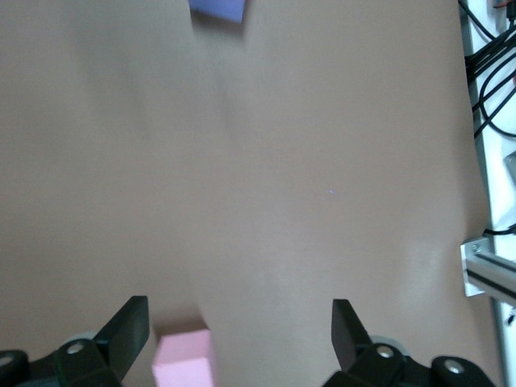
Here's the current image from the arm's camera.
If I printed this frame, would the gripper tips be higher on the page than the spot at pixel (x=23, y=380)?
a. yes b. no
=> a
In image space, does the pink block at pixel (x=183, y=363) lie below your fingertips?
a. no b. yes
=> b
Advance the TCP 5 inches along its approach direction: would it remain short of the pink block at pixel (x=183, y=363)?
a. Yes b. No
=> a
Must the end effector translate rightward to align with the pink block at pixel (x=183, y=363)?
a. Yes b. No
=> b
